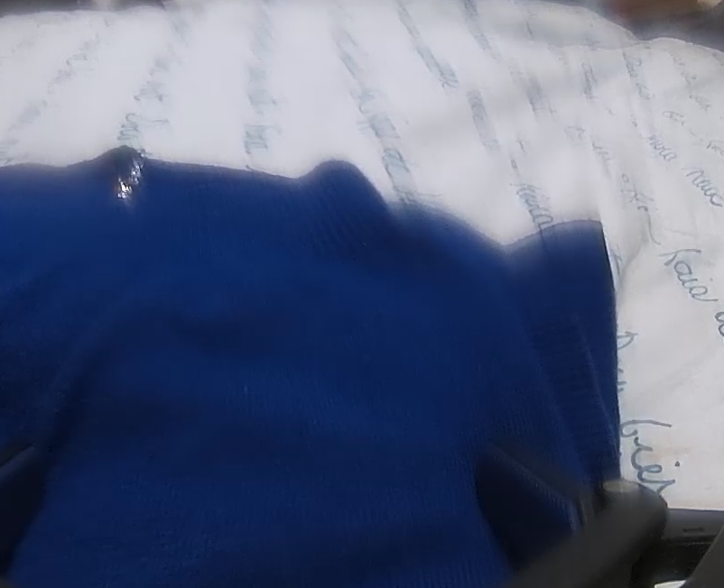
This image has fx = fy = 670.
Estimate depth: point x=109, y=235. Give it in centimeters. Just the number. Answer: 22.5
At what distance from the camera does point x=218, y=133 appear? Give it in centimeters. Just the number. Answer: 33.3
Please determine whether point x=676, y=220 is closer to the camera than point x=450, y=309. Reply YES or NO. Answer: NO
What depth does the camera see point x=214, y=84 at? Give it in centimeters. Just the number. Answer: 40.3
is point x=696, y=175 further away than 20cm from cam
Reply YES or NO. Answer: YES
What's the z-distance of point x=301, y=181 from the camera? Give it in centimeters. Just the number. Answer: 27.6
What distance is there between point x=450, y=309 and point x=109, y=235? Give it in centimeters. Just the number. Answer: 12.1
